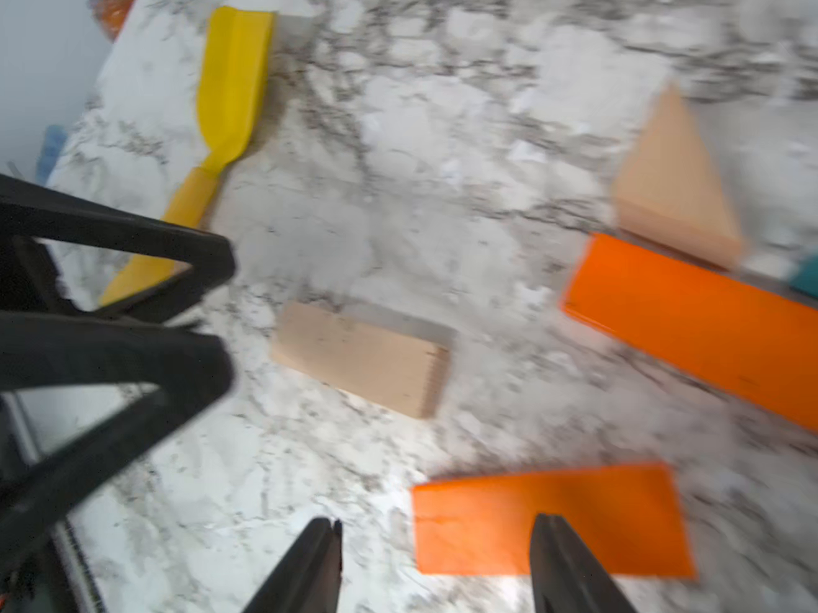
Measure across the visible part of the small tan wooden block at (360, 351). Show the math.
True span ≈ 2.9 cm
Endpoints: (348, 391), (369, 325)
Span in the image = √((369 - 348)² + (391 - 325)²) = 69 px
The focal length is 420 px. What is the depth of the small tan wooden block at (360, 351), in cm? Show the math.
Distance from the camera = focal length × true span / span in the image = 420 × 2.9 / 69 = 17.7 cm
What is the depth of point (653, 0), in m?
0.164
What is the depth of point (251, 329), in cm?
22.5
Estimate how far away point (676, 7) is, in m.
0.160
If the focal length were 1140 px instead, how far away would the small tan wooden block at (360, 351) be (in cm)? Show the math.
Distance from the camera = focal length × true span / span in the image = 1140 × 2.9 / 69 = 47.9 cm
